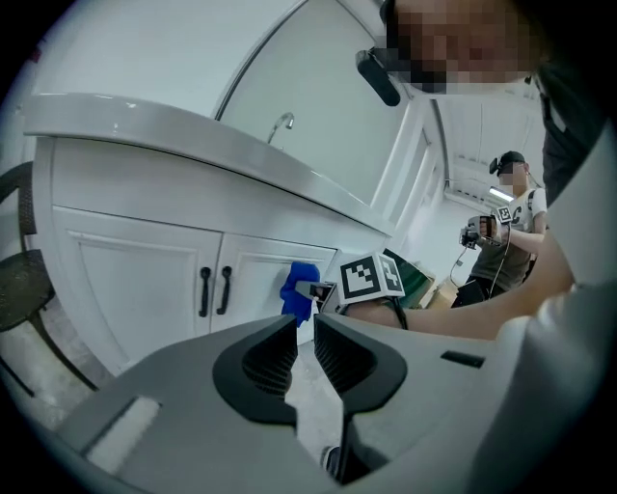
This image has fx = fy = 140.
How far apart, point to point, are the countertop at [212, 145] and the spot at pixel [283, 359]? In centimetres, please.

Best guess: 22.6 cm.

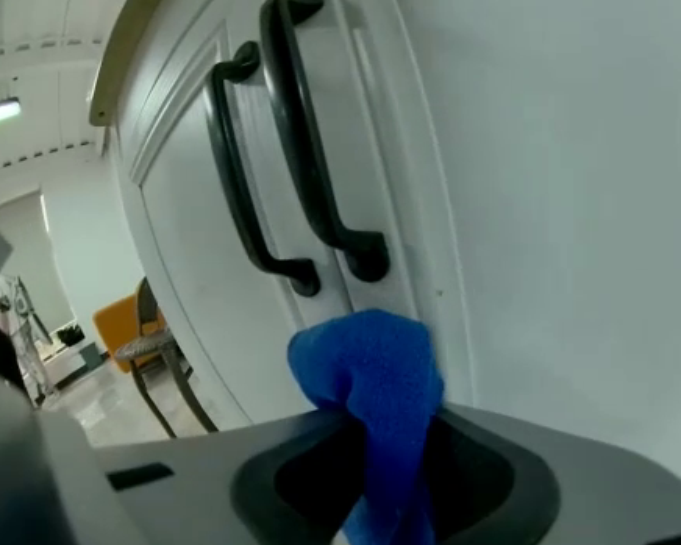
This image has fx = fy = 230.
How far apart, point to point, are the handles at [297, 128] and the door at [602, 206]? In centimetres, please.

Best guess: 9.6 cm.

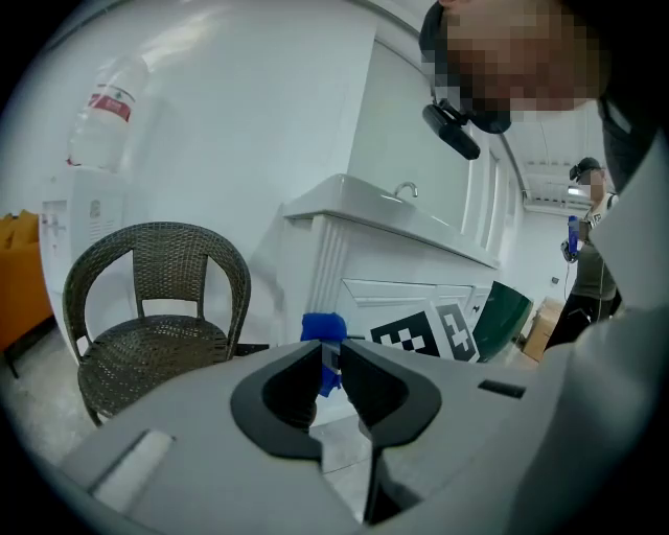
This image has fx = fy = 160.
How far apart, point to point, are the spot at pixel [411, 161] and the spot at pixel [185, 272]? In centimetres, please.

Best guess: 144.1 cm.

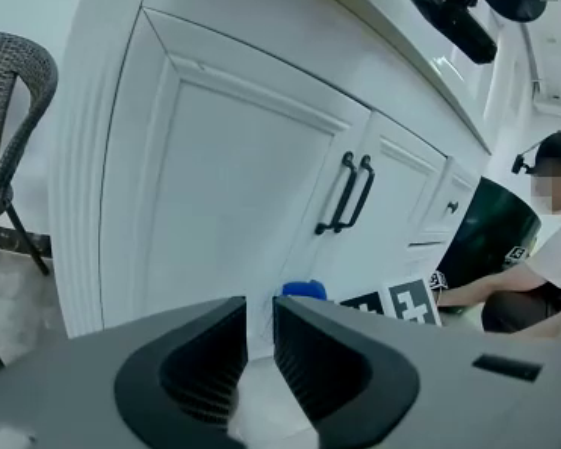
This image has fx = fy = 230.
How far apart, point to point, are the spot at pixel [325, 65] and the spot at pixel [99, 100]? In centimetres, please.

Best guess: 22.8 cm.

